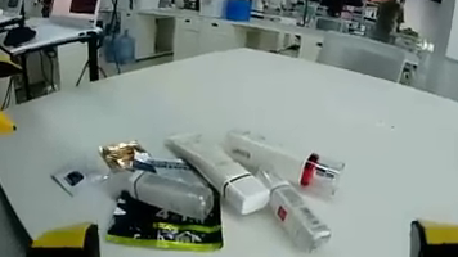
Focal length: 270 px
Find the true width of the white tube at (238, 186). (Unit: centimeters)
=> Maybe 3.8 centimeters.
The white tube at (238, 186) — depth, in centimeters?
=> 28.4 centimeters.
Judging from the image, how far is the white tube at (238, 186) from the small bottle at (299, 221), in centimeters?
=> Looks like 7.6 centimeters.
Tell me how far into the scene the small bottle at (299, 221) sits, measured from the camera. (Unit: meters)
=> That's 0.247 meters.
